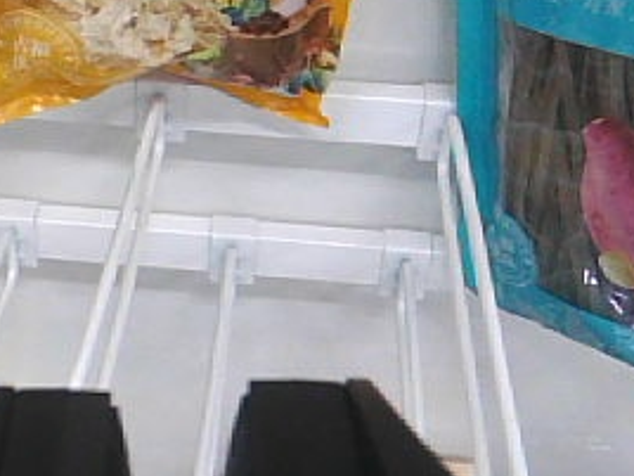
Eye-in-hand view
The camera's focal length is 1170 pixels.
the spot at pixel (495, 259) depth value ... 579 millimeters.
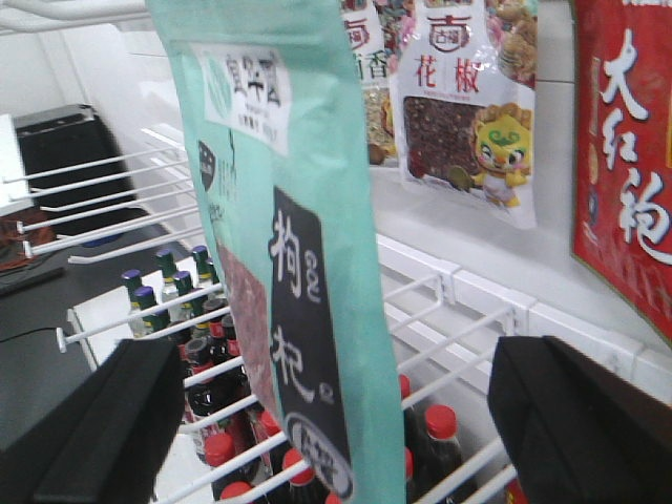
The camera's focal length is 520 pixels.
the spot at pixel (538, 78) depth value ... 343 millimeters.
